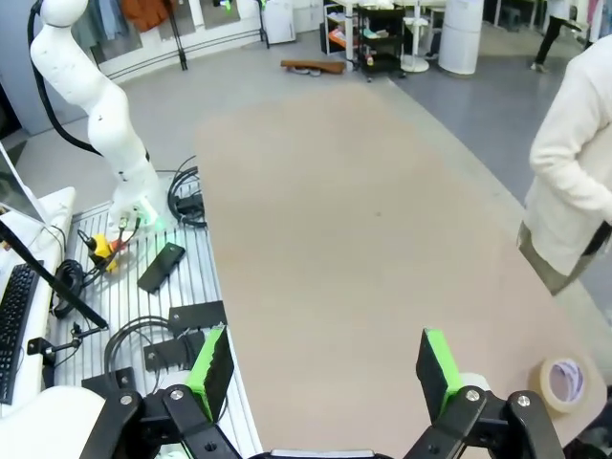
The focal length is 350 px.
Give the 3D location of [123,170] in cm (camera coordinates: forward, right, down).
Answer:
(81.8, -48.4, -17.6)

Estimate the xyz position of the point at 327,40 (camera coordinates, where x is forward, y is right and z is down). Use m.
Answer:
(3.250, 0.218, -2.072)

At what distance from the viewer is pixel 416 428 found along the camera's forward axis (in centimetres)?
45.5

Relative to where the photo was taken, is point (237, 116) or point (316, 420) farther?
point (237, 116)

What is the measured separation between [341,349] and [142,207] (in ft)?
2.27

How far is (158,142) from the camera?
8.167 ft

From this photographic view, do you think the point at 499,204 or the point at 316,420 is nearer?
the point at 316,420

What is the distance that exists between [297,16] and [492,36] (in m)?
2.79

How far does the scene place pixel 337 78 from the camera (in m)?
2.98

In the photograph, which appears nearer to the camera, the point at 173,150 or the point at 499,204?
the point at 499,204

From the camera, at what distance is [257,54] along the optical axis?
11.599ft

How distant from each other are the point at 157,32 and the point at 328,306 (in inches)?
158.19

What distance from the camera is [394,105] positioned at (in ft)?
8.59

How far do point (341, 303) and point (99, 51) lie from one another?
420.9 cm

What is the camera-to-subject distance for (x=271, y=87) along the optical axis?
292.9 cm

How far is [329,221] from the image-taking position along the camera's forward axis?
727mm

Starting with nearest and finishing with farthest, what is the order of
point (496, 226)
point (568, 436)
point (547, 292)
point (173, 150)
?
1. point (568, 436)
2. point (547, 292)
3. point (496, 226)
4. point (173, 150)

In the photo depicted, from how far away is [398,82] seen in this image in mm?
2904

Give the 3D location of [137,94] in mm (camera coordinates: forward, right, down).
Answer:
(3191, -1818, -1533)

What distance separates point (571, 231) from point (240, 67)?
11.303 feet

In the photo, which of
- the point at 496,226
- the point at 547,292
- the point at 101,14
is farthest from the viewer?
the point at 101,14

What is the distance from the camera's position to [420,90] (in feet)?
9.18

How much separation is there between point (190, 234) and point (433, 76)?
3007 mm
